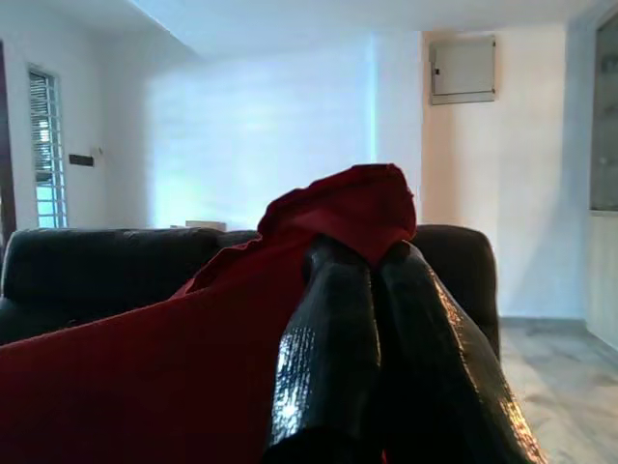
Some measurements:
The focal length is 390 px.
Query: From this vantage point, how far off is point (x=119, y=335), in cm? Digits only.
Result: 9.4
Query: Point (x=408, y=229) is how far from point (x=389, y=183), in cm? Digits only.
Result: 1.3
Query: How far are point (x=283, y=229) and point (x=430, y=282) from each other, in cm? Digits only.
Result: 5.1
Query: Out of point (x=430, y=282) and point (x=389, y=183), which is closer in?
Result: point (x=430, y=282)
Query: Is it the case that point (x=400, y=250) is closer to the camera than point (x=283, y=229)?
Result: Yes
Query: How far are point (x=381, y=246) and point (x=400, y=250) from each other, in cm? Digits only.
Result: 0.4
